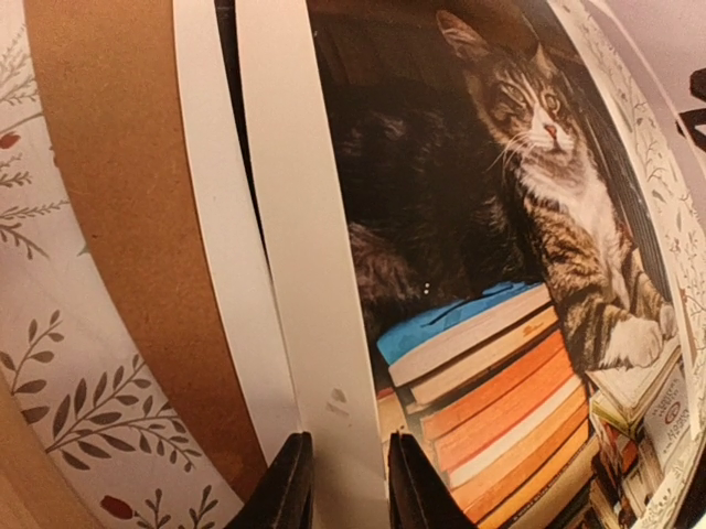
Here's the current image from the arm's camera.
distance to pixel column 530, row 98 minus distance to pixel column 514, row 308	3.9 cm.
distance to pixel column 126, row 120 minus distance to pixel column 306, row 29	-2.7 cm.
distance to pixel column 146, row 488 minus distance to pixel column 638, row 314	-9.8 cm.
